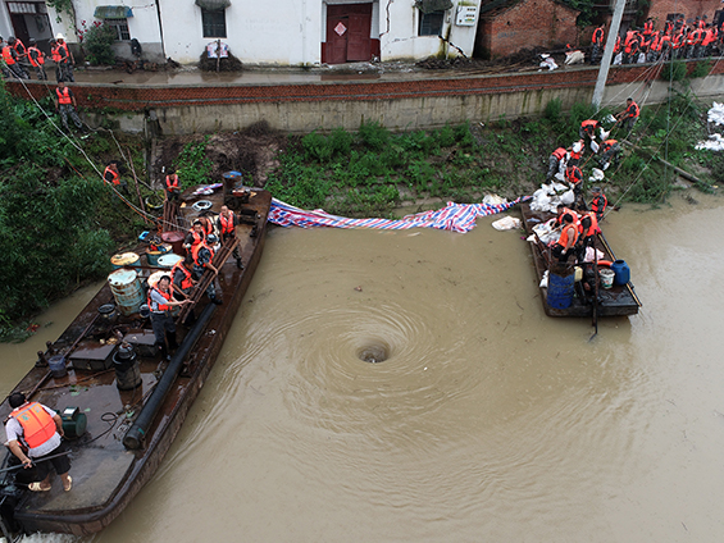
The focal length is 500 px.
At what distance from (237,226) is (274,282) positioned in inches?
70.4

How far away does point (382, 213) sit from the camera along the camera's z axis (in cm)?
1281

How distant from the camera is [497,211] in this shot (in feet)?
43.1

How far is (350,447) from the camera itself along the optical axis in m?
6.87

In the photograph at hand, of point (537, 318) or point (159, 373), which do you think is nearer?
point (159, 373)

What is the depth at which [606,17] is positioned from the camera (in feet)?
60.1

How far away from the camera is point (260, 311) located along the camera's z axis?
9351 millimetres

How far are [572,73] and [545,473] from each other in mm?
12864

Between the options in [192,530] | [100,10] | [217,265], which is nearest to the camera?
[192,530]

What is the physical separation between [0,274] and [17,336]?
3.42 ft

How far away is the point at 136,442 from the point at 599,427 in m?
6.21

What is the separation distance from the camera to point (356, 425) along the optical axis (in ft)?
23.5

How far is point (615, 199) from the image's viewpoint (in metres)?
13.7

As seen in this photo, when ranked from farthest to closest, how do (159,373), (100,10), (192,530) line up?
(100,10), (159,373), (192,530)

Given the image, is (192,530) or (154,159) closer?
(192,530)

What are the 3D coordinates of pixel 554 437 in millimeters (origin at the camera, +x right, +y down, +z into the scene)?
(2718, 2345, 7055)

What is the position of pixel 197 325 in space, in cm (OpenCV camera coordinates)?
(-256, 85, 787)

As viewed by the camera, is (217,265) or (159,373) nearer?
(159,373)

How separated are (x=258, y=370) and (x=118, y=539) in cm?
296

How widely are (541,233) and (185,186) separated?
865cm

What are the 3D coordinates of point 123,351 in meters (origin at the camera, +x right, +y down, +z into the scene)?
(-3.05, 1.03, 6.46)

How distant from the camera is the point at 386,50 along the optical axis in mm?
17256

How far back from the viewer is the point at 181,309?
7.73m
